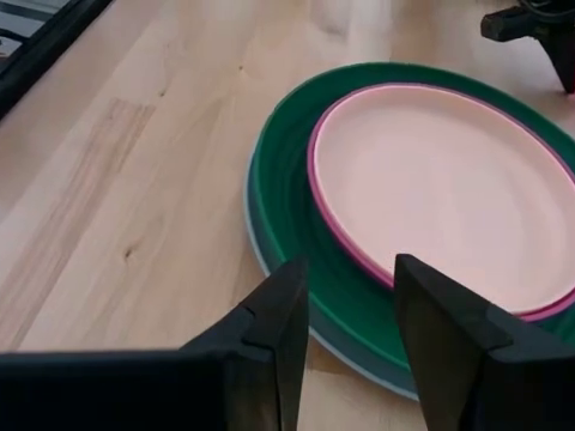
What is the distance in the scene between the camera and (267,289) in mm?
83

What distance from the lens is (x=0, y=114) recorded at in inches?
11.09

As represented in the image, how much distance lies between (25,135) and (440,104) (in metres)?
0.294

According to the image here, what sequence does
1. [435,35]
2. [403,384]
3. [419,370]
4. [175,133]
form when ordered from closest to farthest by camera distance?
[419,370], [403,384], [175,133], [435,35]

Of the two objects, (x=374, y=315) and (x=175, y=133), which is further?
(x=175, y=133)

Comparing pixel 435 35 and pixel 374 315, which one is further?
pixel 435 35

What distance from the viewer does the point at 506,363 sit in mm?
53

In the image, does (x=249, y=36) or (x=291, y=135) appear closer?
(x=291, y=135)

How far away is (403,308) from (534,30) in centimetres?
39.2

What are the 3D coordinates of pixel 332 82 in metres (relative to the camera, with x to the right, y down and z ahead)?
(0.033, -0.097, 0.283)

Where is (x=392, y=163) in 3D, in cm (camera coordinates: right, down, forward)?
(7.2, -3.6, 26.5)

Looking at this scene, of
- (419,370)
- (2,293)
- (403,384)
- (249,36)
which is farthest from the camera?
(249,36)

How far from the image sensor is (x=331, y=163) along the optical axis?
246 mm

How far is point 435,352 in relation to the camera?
0.250 ft

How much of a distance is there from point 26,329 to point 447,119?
0.965ft

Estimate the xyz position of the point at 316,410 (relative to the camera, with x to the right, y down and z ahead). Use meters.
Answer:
(0.015, 0.095, 0.189)

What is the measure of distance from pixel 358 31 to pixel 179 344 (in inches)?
13.92

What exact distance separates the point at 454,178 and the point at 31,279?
10.35 inches

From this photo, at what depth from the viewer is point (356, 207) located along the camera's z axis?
23.3cm

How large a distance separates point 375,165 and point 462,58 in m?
0.232

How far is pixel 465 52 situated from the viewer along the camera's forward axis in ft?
1.344

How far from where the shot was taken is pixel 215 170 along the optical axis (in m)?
0.273

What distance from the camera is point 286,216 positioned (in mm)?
220
